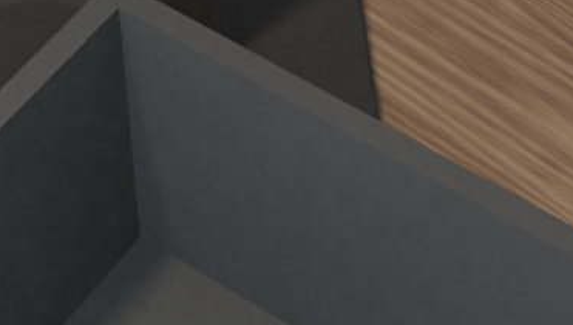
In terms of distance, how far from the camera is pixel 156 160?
705 mm

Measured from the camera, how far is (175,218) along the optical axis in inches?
28.93

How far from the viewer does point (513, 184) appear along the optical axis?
2.623ft

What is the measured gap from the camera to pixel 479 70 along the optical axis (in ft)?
2.761

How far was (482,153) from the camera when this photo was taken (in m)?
0.810

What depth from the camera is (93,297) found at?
2.459ft

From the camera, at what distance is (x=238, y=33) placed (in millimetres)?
839

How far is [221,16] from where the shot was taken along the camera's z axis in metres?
0.846
